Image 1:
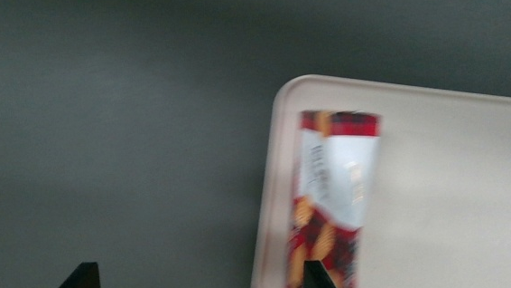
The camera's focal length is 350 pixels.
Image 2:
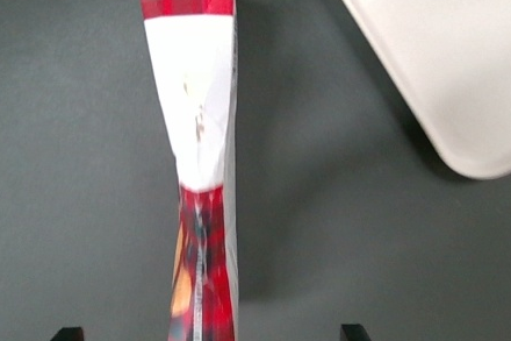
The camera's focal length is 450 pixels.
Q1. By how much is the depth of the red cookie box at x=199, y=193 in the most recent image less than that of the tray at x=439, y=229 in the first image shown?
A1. 18.9 cm

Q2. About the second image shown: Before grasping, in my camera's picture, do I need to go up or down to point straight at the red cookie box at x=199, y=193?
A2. Up

